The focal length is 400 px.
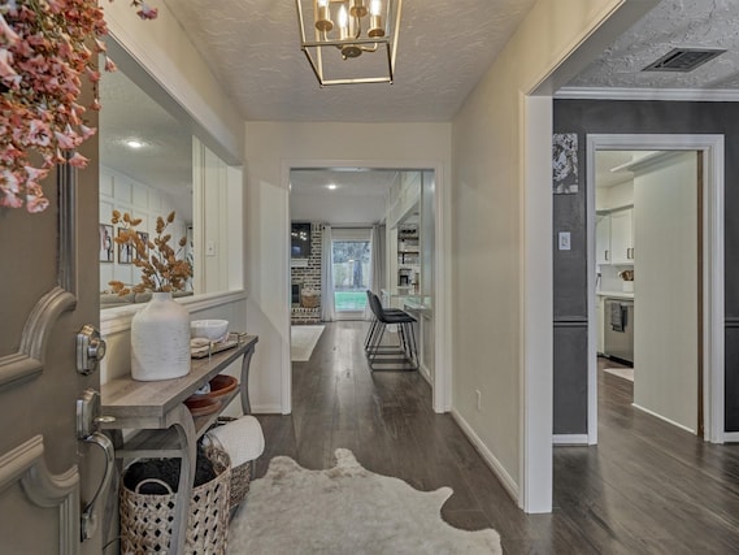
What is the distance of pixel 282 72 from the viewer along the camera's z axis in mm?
2442

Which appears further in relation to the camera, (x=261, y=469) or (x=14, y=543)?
(x=261, y=469)

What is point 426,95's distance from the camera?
2794 mm

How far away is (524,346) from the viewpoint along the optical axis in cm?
196

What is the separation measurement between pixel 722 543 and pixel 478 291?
1569 mm

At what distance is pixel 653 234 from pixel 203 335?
3481mm

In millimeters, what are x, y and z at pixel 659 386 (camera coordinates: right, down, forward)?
(2283, 862, 3264)

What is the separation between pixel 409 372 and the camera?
4.60 metres

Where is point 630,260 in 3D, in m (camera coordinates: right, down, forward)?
(3.44, -0.22, 5.44)

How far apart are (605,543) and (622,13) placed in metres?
2.02

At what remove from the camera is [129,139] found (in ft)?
12.9

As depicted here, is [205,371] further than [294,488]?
No

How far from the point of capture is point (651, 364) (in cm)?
334

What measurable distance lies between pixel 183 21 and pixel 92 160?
151 centimetres

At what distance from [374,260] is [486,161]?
24.2 feet

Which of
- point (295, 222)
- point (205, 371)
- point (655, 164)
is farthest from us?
point (295, 222)

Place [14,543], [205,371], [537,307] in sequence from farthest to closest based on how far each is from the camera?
[537,307], [205,371], [14,543]

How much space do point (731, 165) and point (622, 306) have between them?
2.54 m

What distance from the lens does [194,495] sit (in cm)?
139

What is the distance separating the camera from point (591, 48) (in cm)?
156

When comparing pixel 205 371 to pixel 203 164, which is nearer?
pixel 205 371

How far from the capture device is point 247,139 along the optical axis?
3195 mm

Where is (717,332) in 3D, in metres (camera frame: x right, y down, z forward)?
(2.38, 0.37, 2.85)
